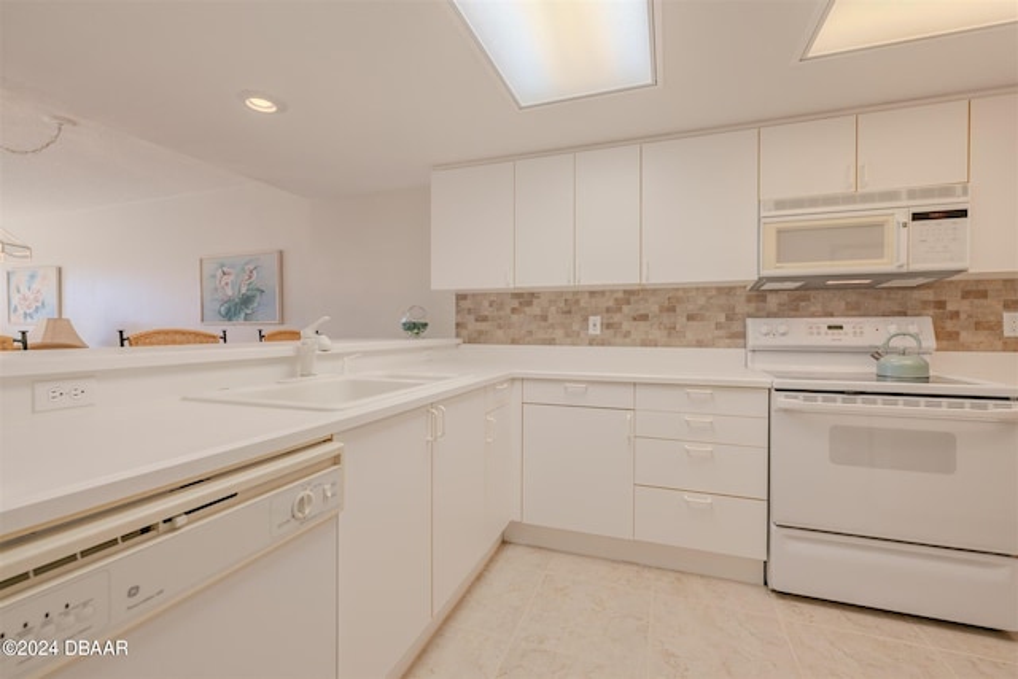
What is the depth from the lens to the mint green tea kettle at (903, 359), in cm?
180.9
